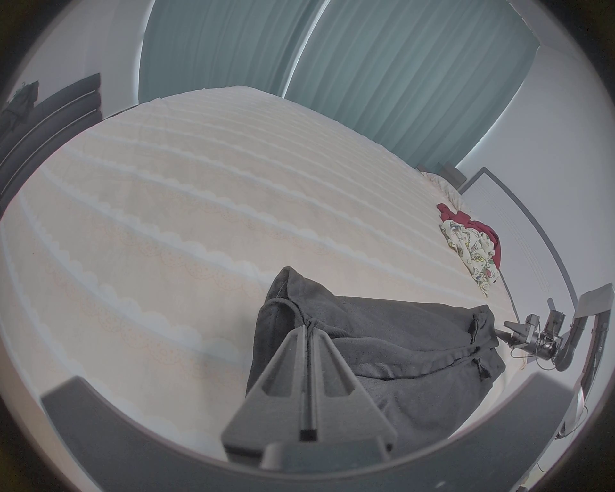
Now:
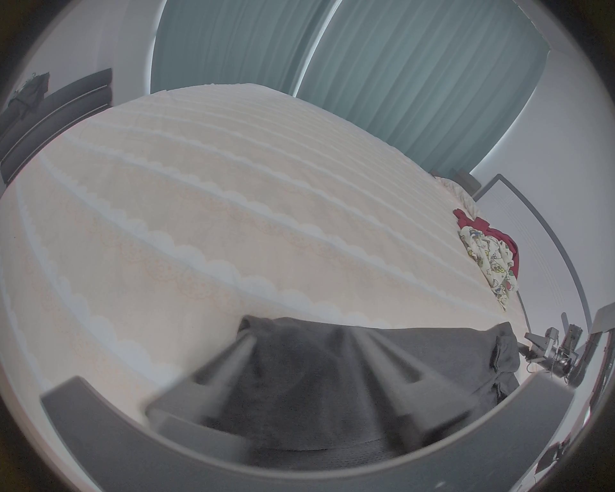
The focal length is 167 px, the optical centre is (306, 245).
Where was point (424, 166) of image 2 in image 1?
[411, 161]
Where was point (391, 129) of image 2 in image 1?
[378, 126]
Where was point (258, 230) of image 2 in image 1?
[268, 236]
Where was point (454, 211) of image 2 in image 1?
[437, 206]
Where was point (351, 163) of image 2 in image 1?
[339, 168]
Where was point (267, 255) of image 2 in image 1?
[277, 255]
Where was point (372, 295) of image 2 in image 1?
[357, 282]
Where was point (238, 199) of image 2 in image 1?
[250, 211]
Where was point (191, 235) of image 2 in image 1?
[218, 243]
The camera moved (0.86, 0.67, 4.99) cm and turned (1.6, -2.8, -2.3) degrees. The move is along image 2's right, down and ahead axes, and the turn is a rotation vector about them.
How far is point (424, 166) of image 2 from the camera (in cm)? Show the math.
In image 1: (411, 161)
Lens distortion: too large to triangulate
Depth by eye: about 131.0 cm
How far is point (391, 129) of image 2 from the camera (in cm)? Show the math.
In image 1: (378, 126)
Lens distortion: too large to triangulate
Depth by eye: about 111.9 cm
